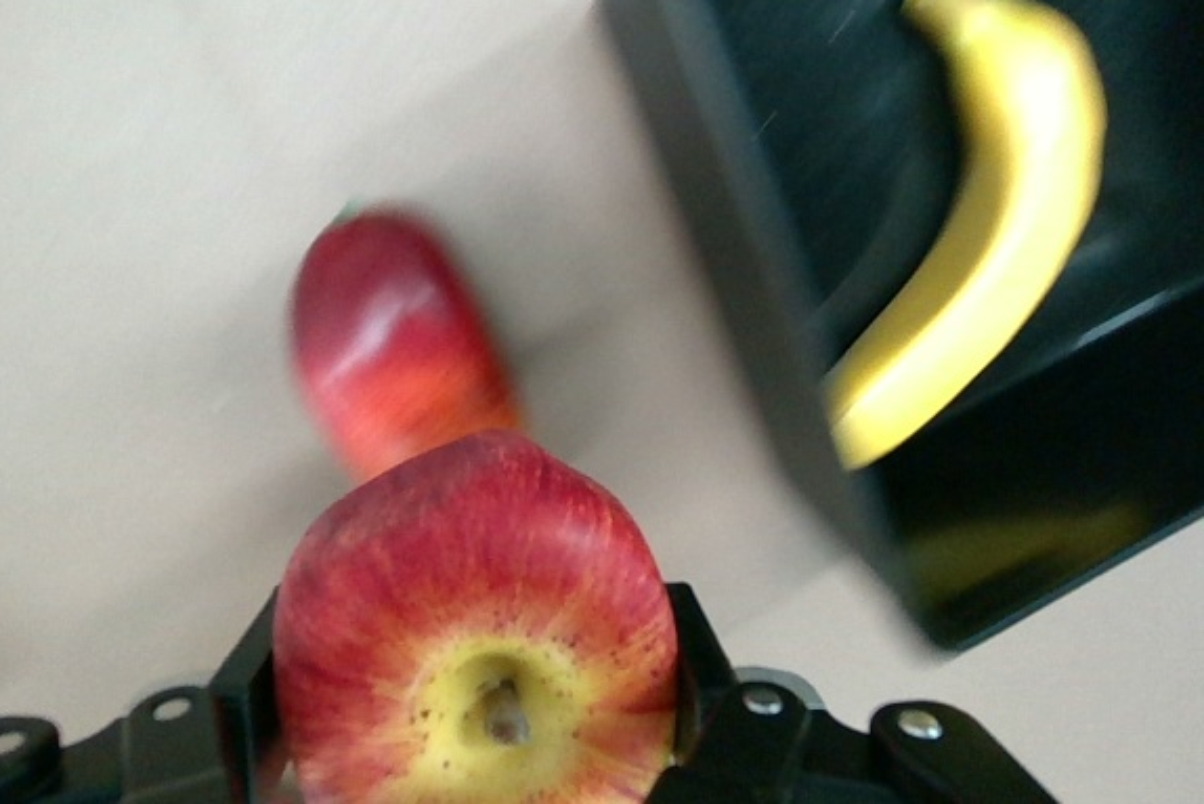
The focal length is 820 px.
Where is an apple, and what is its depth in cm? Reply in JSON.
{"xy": [475, 637], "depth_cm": 11.7}
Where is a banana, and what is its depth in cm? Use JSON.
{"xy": [1028, 99], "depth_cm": 29.7}
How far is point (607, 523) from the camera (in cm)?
12.7
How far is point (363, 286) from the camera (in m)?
0.24
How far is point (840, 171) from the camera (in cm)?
31.8
